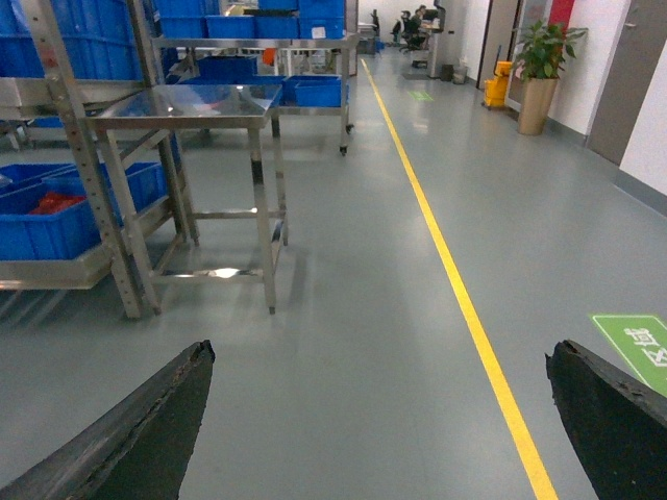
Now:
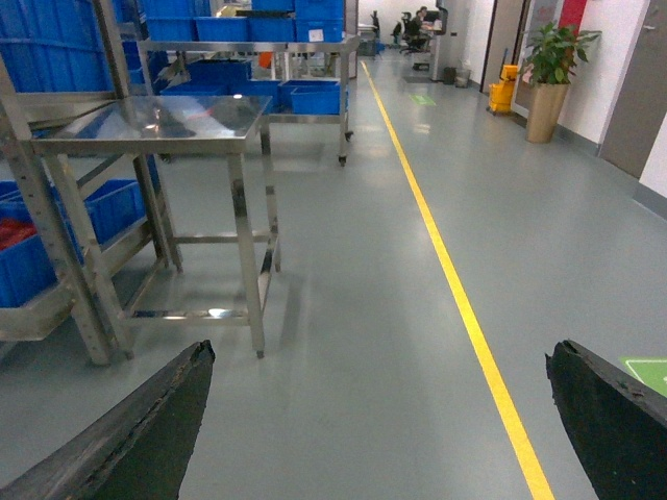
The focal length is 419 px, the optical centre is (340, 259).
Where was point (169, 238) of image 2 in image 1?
[188, 214]
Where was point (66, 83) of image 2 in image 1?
[105, 73]
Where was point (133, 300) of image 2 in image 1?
[160, 265]
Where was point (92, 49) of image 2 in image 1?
[125, 43]
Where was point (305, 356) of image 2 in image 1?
[312, 313]
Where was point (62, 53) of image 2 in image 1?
[102, 47]
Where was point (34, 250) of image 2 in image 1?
[82, 214]
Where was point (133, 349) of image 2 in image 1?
[161, 305]
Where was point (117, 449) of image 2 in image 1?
on the gripper
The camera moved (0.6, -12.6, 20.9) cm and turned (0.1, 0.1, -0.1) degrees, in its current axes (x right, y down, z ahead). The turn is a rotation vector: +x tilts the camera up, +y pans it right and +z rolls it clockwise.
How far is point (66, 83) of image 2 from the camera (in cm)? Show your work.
Same point in image 1: (105, 73)
Lens distortion: small
With the camera's turn undone = (105, 73) rotated by (-0.1, -0.1, 0.1) degrees = (105, 73)
Disparity in x = 105 - 66 = 39 px
Pixels from centre = 105 - 340 = -235 px
Depth = (focal length * move right - pixels from centre * move ahead) / disparity = (419 * 0.6 - (-235) * 20.9) / 39 = (251.4 - (-4911.5)) / 39 = 5162.9 / 39 = 132.4 cm
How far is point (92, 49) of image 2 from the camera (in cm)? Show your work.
Same point in image 1: (125, 43)
Lens distortion: small
With the camera's turn undone = (125, 43) rotated by (-0.1, -0.1, 0.1) degrees = (125, 43)
Disparity in x = 125 - 92 = 33 px
Pixels from centre = 125 - 340 = -215 px
Depth = (focal length * move right - pixels from centre * move ahead) / disparity = (419 * 0.6 - (-215) * 20.9) / 33 = (251.4 - (-4493.5)) / 33 = 4744.9 / 33 = 143.8 cm
